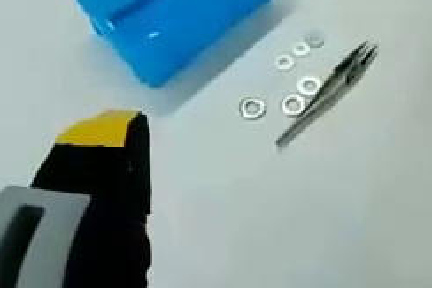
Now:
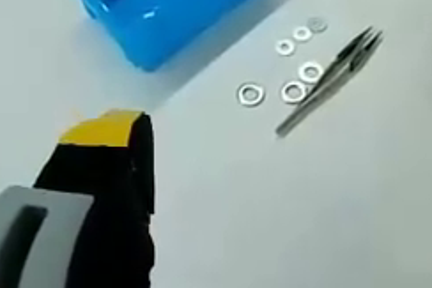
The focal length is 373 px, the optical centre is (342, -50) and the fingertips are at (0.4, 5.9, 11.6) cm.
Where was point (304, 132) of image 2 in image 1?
[303, 143]
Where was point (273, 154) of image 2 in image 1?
[273, 165]
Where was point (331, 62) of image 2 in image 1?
[329, 76]
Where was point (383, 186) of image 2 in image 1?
[378, 195]
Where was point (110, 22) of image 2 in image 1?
[117, 40]
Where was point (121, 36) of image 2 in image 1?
[128, 53]
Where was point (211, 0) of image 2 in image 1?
[213, 19]
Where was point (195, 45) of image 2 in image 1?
[199, 61]
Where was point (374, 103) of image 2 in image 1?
[370, 115]
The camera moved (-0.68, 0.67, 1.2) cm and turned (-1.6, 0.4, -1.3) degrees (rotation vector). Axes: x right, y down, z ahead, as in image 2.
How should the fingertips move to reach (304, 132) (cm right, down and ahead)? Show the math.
Match in image 1: (303, 143)
Lens distortion: too large to triangulate
Depth ≈ 22.5 cm
Right of the camera ≈ -2.6 cm
Down from the camera ≈ 12.0 cm
Offset = (right, down, depth) − fingertips = (-2.6, 12.0, 22.5) − (0.4, 5.9, 11.6) = (-3.0, 6.1, 10.9) cm
Would the fingertips close on that exact spot? no
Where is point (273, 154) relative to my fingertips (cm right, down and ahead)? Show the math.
Match in image 1: (273, 165)
Lens distortion: too large to triangulate
Depth ≈ 20.9 cm
Right of the camera ≈ -4.4 cm
Down from the camera ≈ 13.0 cm
Offset = (right, down, depth) − fingertips = (-4.4, 13.0, 20.9) − (0.4, 5.9, 11.6) = (-4.8, 7.1, 9.3) cm
Would the fingertips close on that exact spot? no
